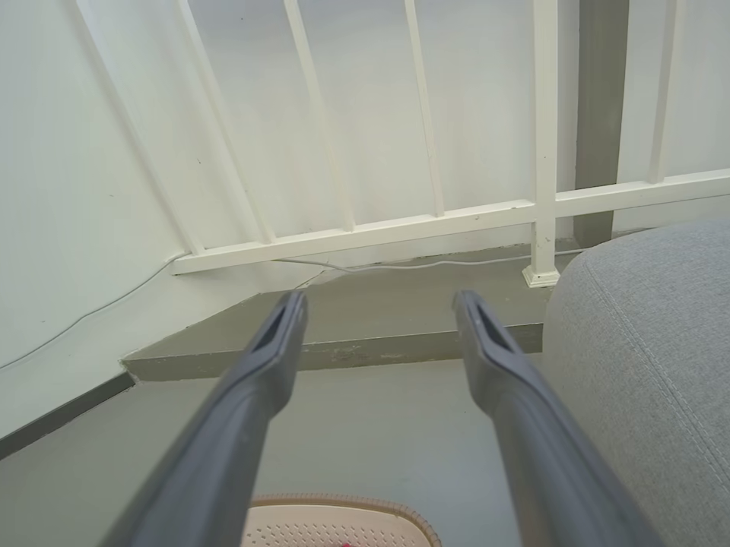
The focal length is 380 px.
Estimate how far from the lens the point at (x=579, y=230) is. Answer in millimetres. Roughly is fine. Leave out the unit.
928
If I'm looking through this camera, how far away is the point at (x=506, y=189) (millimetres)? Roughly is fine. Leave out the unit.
959
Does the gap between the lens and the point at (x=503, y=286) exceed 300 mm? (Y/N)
Y
